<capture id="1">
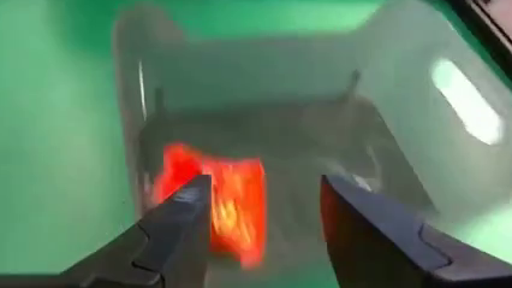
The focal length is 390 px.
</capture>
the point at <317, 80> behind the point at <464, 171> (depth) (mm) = 54
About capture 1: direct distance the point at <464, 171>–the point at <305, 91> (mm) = 118
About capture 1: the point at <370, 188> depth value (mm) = 260
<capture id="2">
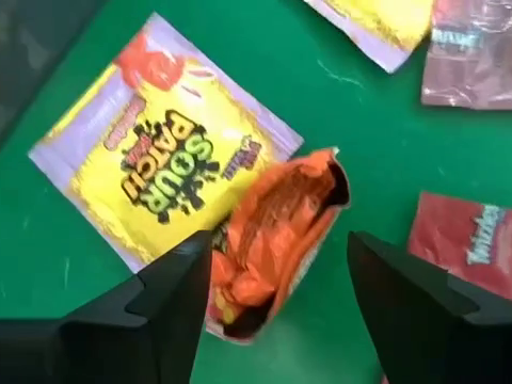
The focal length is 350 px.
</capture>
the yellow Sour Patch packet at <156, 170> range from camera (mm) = 137
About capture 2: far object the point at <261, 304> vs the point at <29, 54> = point at <29, 54>
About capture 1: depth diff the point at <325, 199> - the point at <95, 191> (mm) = -115
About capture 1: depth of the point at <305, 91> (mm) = 296
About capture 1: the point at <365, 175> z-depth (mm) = 265
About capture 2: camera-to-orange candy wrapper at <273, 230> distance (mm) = 127
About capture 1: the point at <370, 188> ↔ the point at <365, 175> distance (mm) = 10
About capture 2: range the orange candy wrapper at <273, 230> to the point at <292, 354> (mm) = 48
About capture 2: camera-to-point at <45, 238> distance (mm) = 150
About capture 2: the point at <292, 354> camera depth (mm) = 131
